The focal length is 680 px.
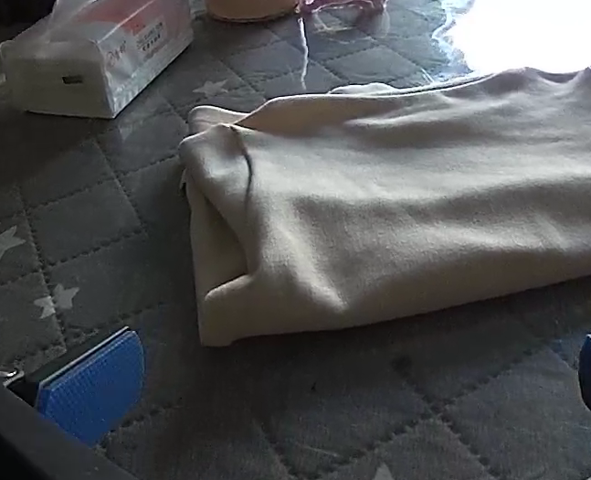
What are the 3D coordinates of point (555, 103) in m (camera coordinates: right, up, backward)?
(0.144, 0.074, -0.352)

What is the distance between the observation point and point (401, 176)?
0.311 metres

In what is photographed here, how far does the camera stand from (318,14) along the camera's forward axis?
1.760 ft

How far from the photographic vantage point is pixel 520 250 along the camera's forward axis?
10.36 inches

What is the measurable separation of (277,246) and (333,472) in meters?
0.089

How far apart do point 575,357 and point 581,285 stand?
1.63 inches

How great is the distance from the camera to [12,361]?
0.264m

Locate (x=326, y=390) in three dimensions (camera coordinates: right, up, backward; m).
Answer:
(0.011, -0.055, -0.243)

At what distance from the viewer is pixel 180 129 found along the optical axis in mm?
402

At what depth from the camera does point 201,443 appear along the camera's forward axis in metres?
0.229

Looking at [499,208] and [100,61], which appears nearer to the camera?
[499,208]

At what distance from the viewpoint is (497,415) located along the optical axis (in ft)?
0.741

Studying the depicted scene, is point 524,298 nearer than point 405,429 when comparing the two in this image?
No

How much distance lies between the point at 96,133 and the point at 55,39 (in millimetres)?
65

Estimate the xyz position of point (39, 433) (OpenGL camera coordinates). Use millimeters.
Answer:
(-34, -26, -84)

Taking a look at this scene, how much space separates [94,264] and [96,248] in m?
0.013

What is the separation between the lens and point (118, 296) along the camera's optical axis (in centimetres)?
29.1

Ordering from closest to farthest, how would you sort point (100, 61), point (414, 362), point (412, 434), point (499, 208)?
point (412, 434)
point (414, 362)
point (499, 208)
point (100, 61)

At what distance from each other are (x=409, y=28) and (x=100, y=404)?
0.444 meters

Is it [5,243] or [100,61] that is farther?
[100,61]

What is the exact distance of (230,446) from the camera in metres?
0.227

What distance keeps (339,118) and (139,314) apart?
14.7 centimetres

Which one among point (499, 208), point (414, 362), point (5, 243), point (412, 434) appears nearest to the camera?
point (412, 434)
